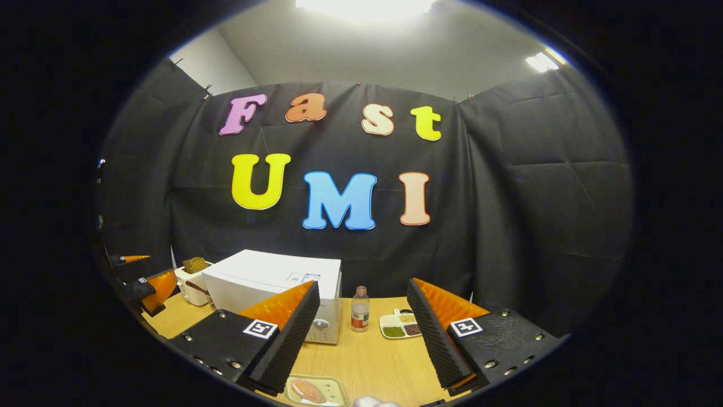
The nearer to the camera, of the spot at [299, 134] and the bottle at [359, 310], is the bottle at [359, 310].
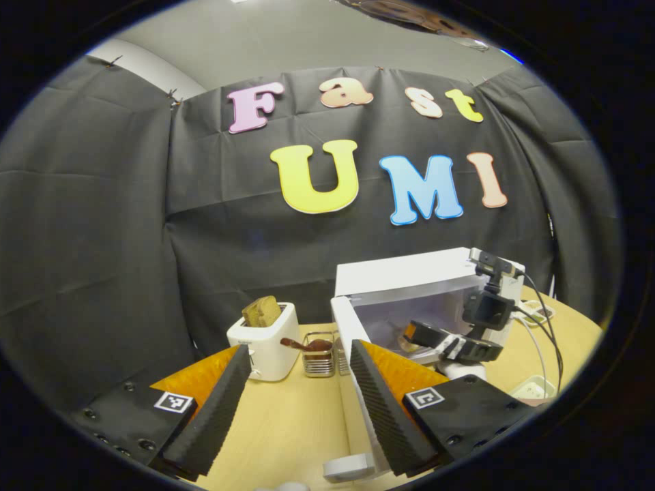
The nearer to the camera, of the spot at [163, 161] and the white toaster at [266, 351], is the white toaster at [266, 351].
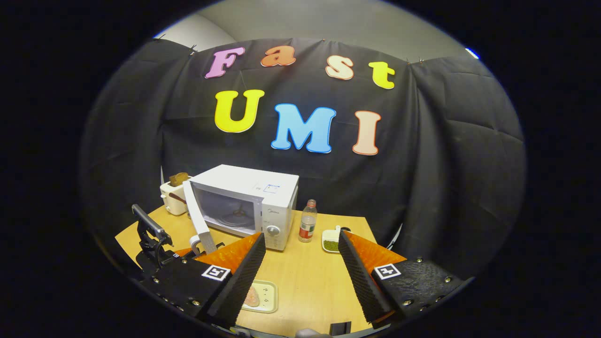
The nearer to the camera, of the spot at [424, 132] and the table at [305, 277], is the table at [305, 277].
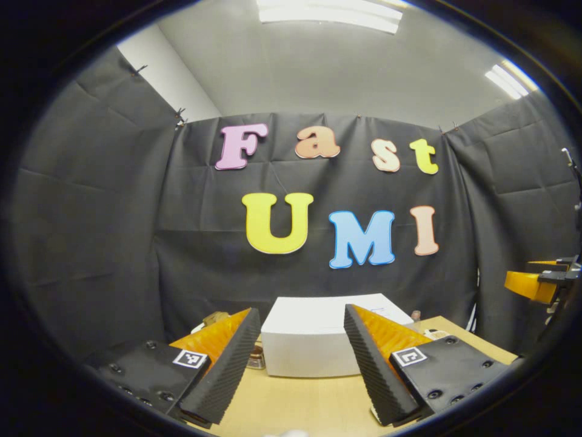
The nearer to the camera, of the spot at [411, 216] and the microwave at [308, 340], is the microwave at [308, 340].
